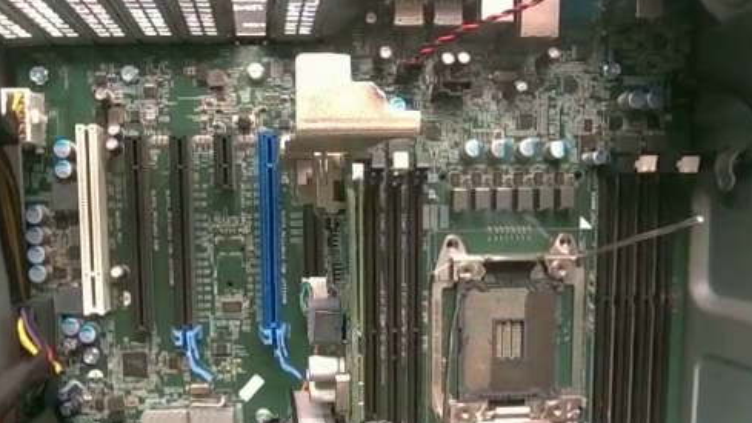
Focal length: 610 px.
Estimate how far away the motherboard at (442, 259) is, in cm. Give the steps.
True size ≈ 31.8 cm
Edge pixels: (27, 240), (685, 271)
Size in pixels = √((685 − 27)² + (271 − 240)²) = 659 px
Depth = focal length × true size / size in pixels = 610 × 31.8 / 659 = 29.4 cm
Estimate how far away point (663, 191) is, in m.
0.291
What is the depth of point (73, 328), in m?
0.281
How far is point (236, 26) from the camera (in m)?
0.261
